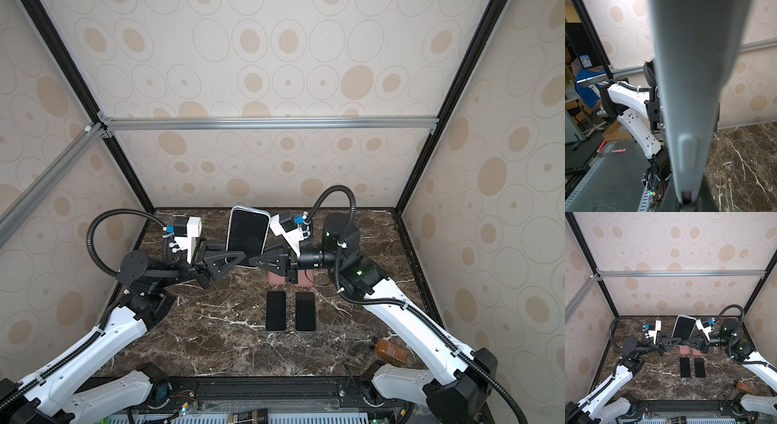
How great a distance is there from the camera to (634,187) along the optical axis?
1.821ft

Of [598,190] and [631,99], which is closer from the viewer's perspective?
[631,99]

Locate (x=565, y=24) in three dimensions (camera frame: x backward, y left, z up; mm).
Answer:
(-696, 536, 391)

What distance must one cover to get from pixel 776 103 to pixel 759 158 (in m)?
0.38

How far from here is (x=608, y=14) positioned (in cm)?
59.2

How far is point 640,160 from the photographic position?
0.68 metres

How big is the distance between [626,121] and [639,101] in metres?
0.16

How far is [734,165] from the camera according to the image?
494 millimetres

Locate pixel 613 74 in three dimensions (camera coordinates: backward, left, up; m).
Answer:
(-0.703, 0.310, 0.163)

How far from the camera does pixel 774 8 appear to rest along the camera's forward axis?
0.47 m

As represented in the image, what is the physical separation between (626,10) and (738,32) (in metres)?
0.70

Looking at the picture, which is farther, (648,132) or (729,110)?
(729,110)

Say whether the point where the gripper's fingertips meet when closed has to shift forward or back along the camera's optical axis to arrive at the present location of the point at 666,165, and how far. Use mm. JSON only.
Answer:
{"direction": "forward", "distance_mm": 396}

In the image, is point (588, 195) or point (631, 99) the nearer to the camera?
point (631, 99)

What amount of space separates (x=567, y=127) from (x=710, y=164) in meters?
2.65

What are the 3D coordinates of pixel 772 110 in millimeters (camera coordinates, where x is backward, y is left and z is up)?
(-662, -639, -28)

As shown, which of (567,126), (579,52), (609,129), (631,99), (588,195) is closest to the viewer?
(631,99)

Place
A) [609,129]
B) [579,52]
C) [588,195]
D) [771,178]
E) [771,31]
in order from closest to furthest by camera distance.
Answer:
[771,178] < [771,31] < [588,195] < [579,52] < [609,129]

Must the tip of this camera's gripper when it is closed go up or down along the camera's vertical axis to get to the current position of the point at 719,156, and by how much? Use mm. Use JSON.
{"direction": "down", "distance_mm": 183}

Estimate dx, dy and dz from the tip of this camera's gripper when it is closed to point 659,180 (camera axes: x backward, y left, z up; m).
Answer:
(-0.438, 0.058, -0.255)

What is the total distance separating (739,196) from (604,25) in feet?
2.94

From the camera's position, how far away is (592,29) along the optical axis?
0.62 metres

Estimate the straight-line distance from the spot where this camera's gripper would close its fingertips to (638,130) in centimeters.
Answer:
39.8

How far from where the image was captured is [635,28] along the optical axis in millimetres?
600

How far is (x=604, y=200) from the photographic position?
1.811 feet

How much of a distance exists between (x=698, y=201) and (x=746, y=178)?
52.1cm

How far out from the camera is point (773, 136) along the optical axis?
54.5 centimetres
